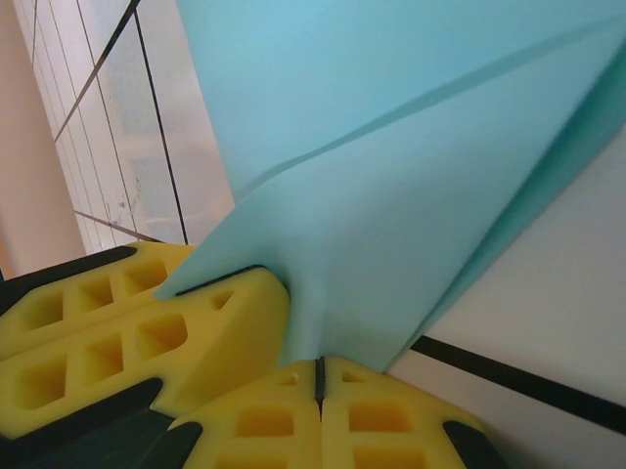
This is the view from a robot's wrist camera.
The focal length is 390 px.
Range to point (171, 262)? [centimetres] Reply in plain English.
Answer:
The camera is separated from point (171, 262) by 9.9 cm.
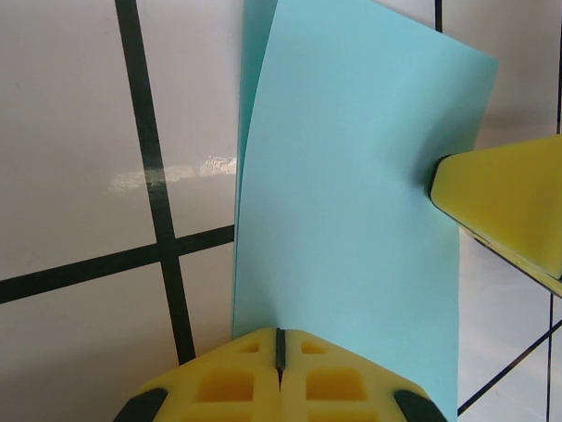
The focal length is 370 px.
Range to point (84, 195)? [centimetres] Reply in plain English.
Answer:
The camera is separated from point (84, 195) by 6.7 cm.
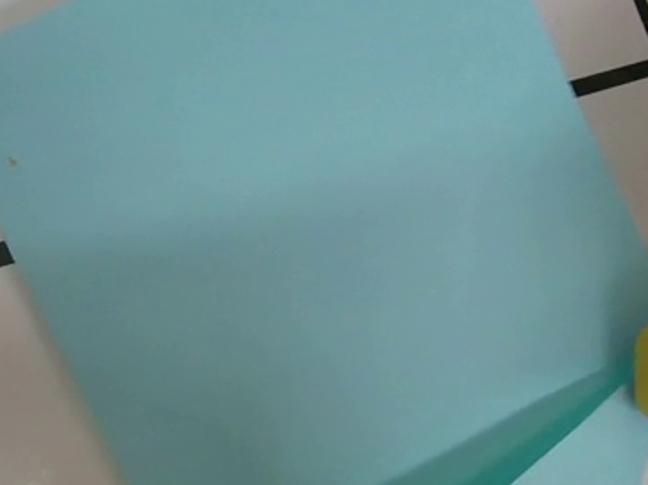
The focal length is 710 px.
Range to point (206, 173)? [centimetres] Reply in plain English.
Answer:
The camera is separated from point (206, 173) by 12.7 cm.
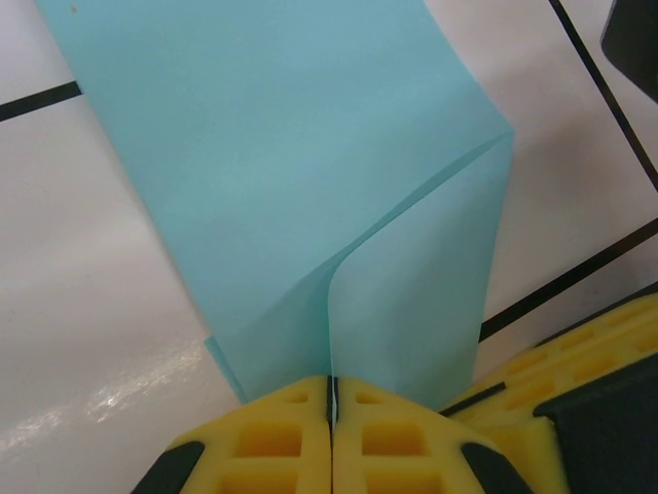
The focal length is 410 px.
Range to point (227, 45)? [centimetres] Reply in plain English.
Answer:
The camera is separated from point (227, 45) by 10.8 cm.
